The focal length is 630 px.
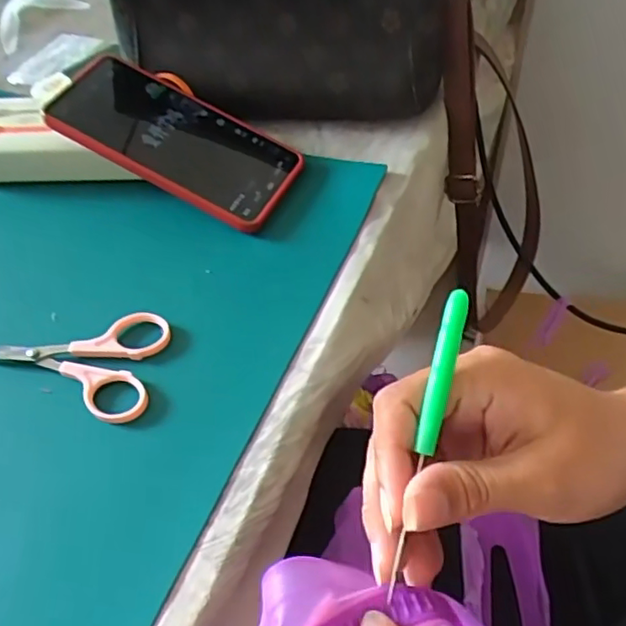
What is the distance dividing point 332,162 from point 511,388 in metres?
0.25

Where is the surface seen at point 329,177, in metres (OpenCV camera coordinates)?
(0.011, -0.093, 0.430)

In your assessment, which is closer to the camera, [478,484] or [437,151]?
[478,484]

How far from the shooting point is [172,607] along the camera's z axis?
0.27 meters

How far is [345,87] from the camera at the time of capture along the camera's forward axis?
0.43 m

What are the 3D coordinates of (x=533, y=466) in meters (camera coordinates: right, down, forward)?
(0.080, 0.056, 0.228)

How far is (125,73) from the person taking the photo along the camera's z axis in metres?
0.44

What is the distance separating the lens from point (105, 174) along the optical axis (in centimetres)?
43.3

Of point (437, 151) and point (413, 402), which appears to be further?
point (437, 151)

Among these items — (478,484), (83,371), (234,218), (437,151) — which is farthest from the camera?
(437,151)

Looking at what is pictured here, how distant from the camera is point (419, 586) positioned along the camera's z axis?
0.766 feet

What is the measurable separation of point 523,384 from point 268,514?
0.14 m

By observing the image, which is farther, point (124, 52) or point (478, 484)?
point (124, 52)

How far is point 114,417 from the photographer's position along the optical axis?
330 mm

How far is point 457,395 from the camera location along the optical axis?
237 mm

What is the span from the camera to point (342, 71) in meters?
0.43

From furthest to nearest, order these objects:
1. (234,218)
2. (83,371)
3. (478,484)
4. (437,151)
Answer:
(437,151) > (234,218) > (83,371) > (478,484)

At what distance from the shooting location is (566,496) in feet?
0.76

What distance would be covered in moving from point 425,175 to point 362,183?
0.05 meters

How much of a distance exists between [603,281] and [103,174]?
0.78 meters

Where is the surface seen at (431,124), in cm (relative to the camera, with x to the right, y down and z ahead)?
(8.6, -13.7, 45.6)

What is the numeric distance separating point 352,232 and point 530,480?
22.6 centimetres

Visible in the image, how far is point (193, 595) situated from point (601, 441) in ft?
0.60
